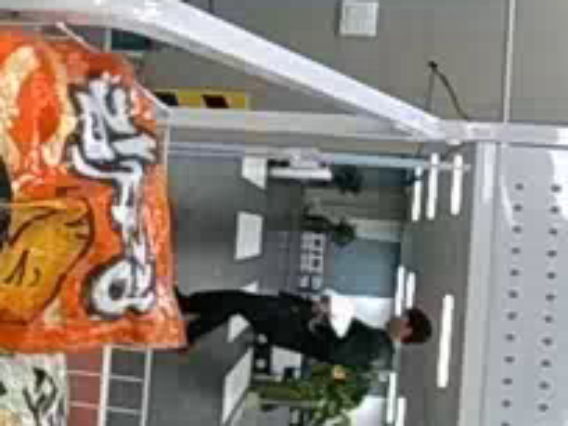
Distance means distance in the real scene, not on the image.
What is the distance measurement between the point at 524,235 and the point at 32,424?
39.3cm

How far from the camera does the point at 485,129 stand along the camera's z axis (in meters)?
0.49

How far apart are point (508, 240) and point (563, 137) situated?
0.296 feet

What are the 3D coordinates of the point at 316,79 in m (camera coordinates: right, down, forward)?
(0.018, -0.079, 0.363)

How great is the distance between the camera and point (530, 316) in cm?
49.5

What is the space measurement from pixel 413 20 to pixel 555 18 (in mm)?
451

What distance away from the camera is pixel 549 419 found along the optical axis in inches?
19.36

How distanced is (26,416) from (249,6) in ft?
6.59

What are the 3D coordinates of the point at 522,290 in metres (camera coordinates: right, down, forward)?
(0.184, 0.061, 0.496)

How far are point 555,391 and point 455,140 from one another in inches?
8.21

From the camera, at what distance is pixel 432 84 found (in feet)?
6.84

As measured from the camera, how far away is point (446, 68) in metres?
2.09

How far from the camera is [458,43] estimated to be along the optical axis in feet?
6.88

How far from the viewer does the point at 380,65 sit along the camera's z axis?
83.41 inches

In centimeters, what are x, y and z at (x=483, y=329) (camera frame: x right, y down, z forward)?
(15.4, 9.2, 49.7)

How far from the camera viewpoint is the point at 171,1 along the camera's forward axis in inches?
10.80

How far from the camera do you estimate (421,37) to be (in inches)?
83.04
